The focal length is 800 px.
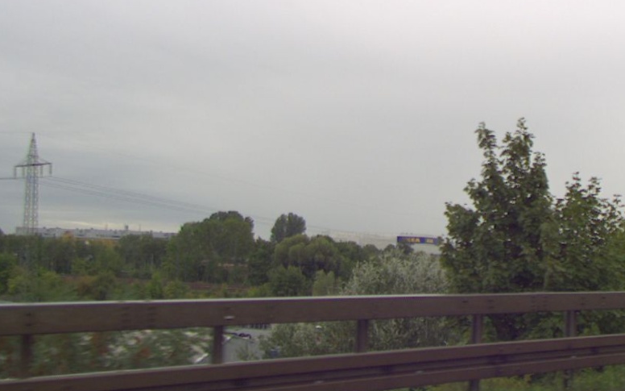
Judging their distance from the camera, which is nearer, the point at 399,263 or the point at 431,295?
the point at 431,295

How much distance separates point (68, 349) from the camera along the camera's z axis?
8.88m

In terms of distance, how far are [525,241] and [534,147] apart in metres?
1.87

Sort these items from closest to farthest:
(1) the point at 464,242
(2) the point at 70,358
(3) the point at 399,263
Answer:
(2) the point at 70,358 < (1) the point at 464,242 < (3) the point at 399,263

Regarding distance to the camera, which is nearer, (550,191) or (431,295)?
(431,295)

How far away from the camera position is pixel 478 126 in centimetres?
1529

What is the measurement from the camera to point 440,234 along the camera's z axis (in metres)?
15.1

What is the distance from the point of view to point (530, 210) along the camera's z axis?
14.3 metres

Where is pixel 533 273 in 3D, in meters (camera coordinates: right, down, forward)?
(4.15, 1.39, 14.45)

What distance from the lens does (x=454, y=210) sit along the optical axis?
16347mm

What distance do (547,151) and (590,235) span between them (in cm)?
178

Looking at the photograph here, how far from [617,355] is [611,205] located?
6956 millimetres

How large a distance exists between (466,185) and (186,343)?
24.9 feet

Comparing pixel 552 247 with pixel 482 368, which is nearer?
pixel 482 368

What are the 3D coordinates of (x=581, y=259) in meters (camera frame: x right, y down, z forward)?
(4.93, 1.10, 14.02)

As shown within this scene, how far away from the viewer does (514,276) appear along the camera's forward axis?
14.8 metres

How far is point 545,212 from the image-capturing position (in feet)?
45.8

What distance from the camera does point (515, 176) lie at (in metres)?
15.0

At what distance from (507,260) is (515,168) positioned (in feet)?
6.09

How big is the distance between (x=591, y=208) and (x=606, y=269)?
4.13 ft

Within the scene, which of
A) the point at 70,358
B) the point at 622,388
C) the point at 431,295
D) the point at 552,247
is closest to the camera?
the point at 431,295

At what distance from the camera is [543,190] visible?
14803mm

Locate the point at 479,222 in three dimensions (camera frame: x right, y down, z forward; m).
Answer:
(3.39, 0.52, 15.80)
